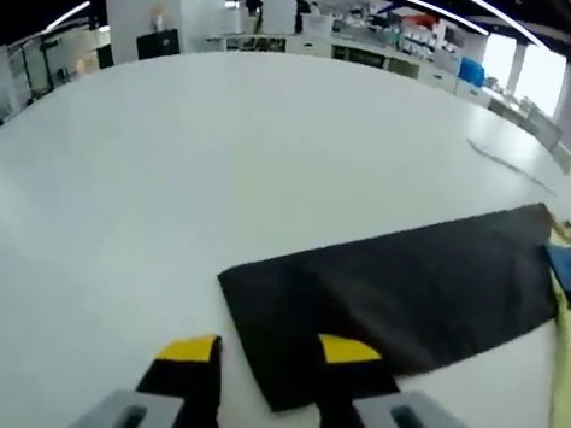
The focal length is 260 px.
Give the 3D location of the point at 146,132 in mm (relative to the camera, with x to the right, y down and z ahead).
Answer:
(-186, -116, 297)

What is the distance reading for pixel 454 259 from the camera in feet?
0.566

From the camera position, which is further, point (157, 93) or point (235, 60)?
point (235, 60)

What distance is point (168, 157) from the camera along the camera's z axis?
24.8 centimetres

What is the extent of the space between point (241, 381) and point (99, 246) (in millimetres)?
145

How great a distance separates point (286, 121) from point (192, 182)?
0.170m

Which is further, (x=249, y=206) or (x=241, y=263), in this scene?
(x=249, y=206)

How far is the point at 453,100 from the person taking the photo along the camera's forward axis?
0.662m

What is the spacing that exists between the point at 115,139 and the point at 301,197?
277mm

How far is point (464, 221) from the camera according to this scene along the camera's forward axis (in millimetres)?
209

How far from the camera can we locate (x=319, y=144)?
0.931ft

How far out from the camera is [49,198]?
19.4 centimetres

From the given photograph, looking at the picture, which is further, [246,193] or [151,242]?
[246,193]

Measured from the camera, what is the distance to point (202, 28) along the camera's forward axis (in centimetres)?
190.8

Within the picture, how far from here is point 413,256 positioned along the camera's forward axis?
0.565 ft

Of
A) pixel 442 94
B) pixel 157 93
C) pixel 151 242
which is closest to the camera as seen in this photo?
pixel 151 242

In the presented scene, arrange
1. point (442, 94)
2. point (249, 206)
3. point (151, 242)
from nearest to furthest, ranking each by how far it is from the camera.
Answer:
1. point (151, 242)
2. point (249, 206)
3. point (442, 94)

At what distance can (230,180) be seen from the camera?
22.2 centimetres

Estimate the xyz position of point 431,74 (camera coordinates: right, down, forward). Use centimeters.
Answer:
(134.5, -128.1, 177.2)

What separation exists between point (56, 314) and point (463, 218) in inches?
14.08

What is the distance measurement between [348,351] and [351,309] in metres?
0.046

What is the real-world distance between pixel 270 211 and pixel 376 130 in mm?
231

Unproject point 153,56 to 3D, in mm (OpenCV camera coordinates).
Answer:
(-1118, -1431, 1710)
